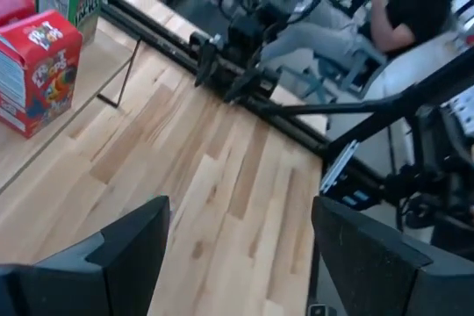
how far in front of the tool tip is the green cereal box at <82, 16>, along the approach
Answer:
Around 0.307 metres forward.
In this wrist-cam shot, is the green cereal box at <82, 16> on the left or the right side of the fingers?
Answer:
The answer is left.
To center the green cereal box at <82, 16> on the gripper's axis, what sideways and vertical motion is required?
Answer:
Shift 0.186 metres left and 0.106 metres up.
